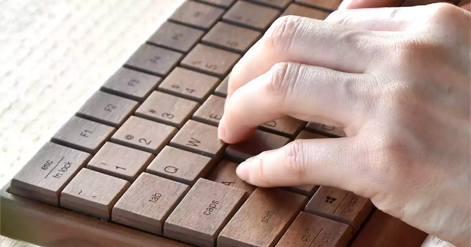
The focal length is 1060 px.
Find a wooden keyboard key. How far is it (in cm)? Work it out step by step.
Position in the image: (203, 213)
Edge pixels: (170, 237), (236, 188)
Apparent size = sqrt((236 - 170)^2 + (237 - 188)^2) = 82 px
True size: about 2.7 cm
Depth = focal length * true size / apparent size = 1060 * 2.7 / 82 = 34.9 cm
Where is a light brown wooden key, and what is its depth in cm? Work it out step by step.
Position in the image: (48, 173)
Edge pixels: (14, 194), (81, 151)
Apparent size = sqrt((81 - 14)^2 + (194 - 151)^2) = 80 px
True size: about 2.6 cm
Depth = focal length * true size / apparent size = 1060 * 2.6 / 80 = 34.5 cm
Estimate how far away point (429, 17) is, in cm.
37.8
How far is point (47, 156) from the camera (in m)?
0.361
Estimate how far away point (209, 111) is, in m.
0.387
